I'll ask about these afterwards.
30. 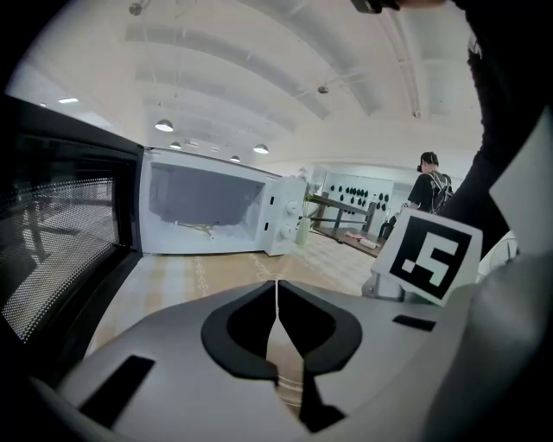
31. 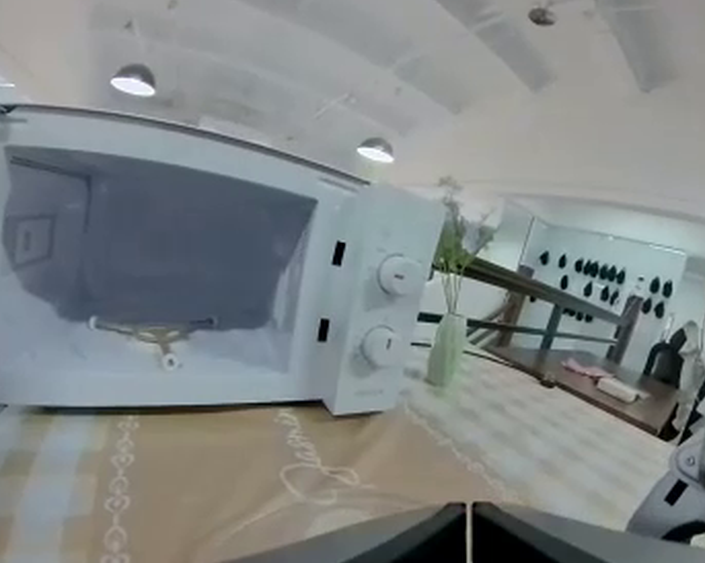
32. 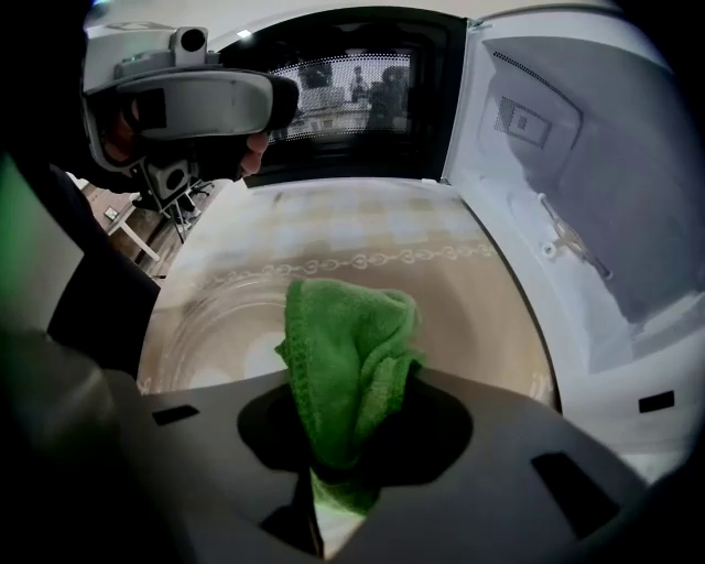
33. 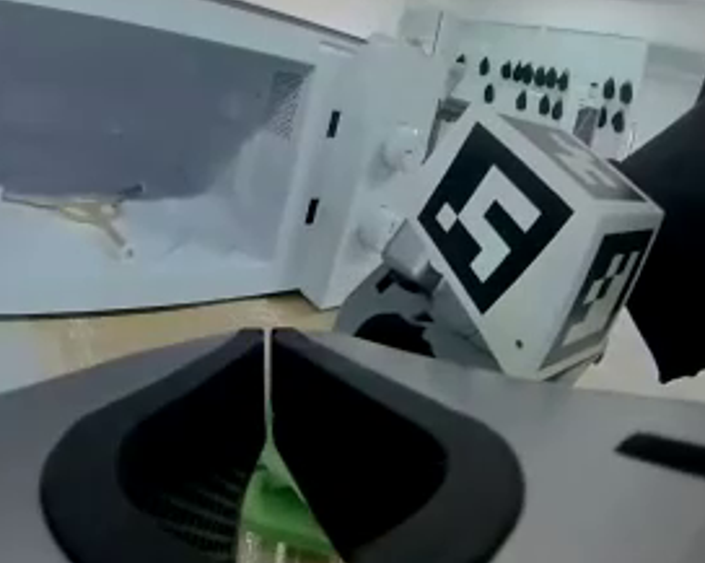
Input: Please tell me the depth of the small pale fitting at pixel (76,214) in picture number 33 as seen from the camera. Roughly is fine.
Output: 31 cm.
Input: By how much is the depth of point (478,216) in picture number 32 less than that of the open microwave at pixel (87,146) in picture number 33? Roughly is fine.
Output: 17 cm.
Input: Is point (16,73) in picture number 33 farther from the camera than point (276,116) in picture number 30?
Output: No.
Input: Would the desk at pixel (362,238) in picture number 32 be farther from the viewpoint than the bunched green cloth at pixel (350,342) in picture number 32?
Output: Yes.
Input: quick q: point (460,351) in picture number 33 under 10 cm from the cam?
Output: No.
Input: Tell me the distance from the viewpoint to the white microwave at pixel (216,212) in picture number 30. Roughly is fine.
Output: 48 cm.
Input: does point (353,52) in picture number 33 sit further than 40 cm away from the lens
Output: No.
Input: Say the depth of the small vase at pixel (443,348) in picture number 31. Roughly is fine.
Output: 49 cm.
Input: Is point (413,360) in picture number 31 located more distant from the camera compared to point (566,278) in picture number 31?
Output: No.
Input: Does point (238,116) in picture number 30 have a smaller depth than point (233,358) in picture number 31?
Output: No.
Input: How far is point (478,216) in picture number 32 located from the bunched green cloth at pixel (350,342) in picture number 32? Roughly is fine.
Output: 22 cm.
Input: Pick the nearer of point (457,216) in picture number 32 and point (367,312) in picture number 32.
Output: Point (367,312) in picture number 32.
